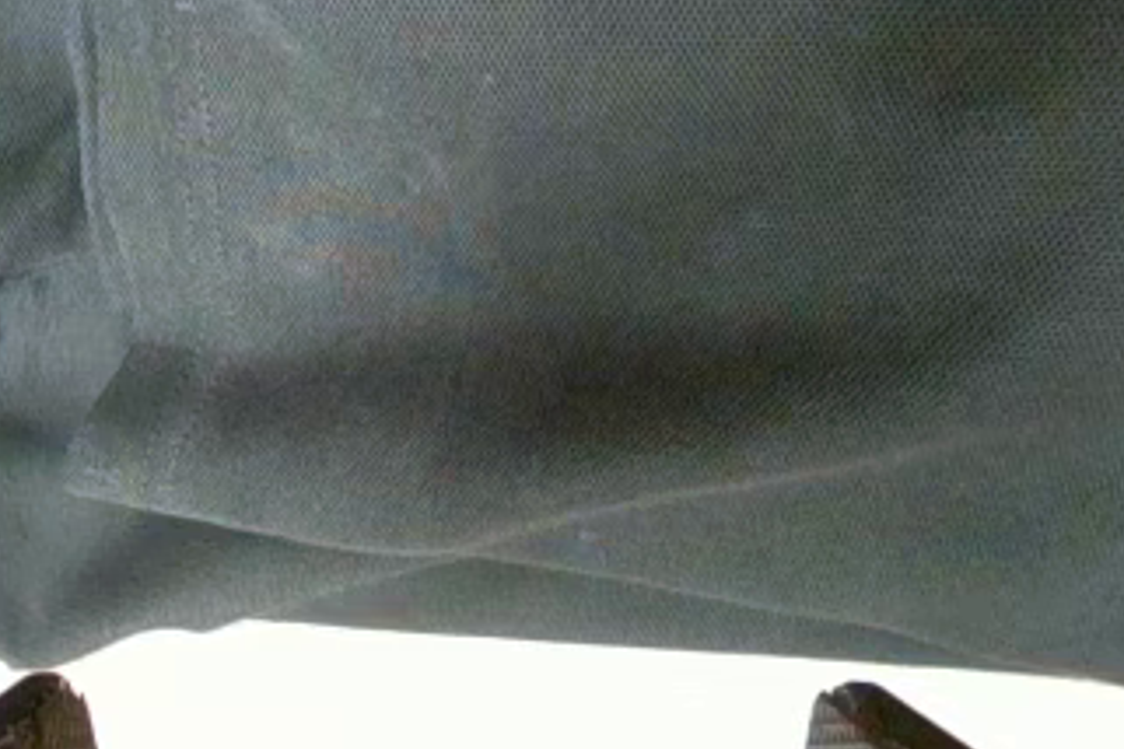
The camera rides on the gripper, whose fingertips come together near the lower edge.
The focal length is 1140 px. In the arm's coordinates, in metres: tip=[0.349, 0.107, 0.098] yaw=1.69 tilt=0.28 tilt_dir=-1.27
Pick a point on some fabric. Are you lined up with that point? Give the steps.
Fabric: at (512, 169)
Where the gripper would land: (612, 286)
Error right in the picture ~ -0.016 m
Error up in the picture ~ 0.018 m
Picture right, in the arm's axes = (cos(yaw), sin(yaw)) = (cos(1.69), sin(1.69)) = (-0.119, 0.993)
Picture up, in the arm's axes = (-sin(yaw), cos(yaw)) = (-0.993, -0.119)
Move = error right * picture right + error up * picture up = -0.016 * (-0.119, 0.993) + 0.018 * (-0.993, -0.119) = (-0.016, -0.018) m
New position = tip + move = (0.349, 0.107) + (-0.016, -0.018) = (0.333, 0.089) m
Distance to move = sqrt((-0.016)**2 + (-0.018)**2) = 0.024 m
Lined up (within 0.02 m)? 0.024 >= 0.02, so no
